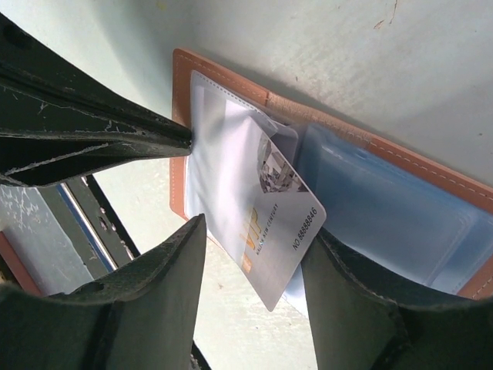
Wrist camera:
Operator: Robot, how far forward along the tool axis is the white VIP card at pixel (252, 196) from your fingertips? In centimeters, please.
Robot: 0.7
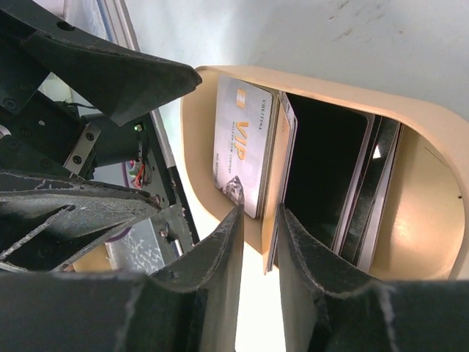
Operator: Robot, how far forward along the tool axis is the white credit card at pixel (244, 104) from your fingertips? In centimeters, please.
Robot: 7.1
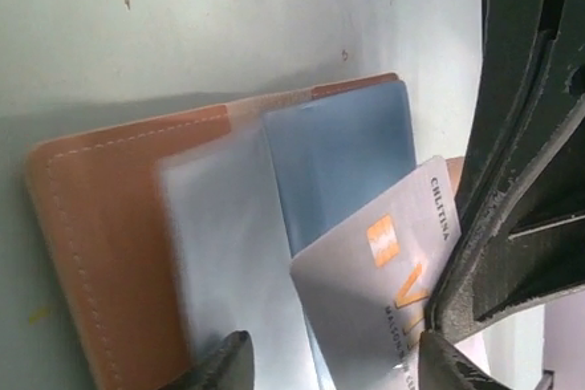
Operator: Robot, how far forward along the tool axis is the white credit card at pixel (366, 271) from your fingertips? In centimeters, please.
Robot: 0.5
